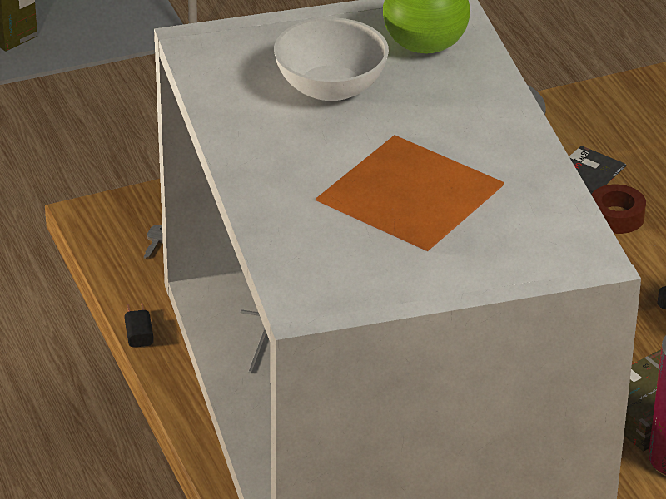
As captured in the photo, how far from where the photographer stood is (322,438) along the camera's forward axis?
1.911 metres

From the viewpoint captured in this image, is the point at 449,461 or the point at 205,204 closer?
the point at 449,461

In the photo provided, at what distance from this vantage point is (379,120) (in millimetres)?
2058

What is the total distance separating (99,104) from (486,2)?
68.0 cm

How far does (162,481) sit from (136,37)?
101.6cm

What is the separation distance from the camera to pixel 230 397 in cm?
219.1

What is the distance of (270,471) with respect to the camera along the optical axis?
6.947 feet

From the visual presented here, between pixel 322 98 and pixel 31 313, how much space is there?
146.6 centimetres

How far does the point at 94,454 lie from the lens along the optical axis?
323.3 cm

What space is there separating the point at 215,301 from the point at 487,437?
41.9 cm

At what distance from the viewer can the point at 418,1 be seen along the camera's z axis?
2.091 m

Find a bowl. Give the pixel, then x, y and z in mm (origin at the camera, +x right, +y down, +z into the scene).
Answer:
(330,57), at (-2, -162, 2115)

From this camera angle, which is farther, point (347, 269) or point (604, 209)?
point (604, 209)

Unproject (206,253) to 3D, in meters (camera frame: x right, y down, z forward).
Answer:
(-0.117, 0.003, 2.306)

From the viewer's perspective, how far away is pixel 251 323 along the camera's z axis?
7.447 ft

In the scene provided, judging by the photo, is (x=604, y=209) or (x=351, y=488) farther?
(x=604, y=209)

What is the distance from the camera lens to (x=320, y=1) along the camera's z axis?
408.5cm

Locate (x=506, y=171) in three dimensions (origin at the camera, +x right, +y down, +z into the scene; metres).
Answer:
(0.139, -0.062, 2.004)
